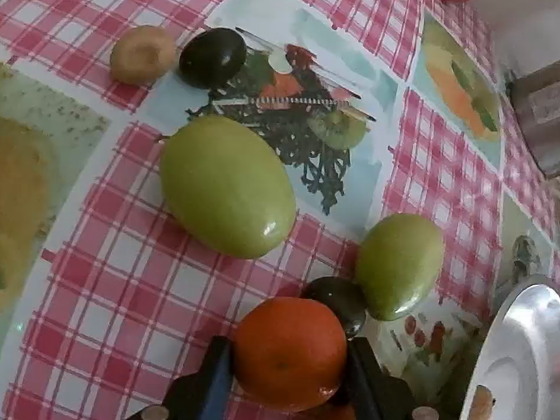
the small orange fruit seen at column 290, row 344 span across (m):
0.04
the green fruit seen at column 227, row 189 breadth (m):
0.05
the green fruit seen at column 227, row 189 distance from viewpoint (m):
0.11
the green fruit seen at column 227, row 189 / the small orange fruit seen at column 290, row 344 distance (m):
0.05
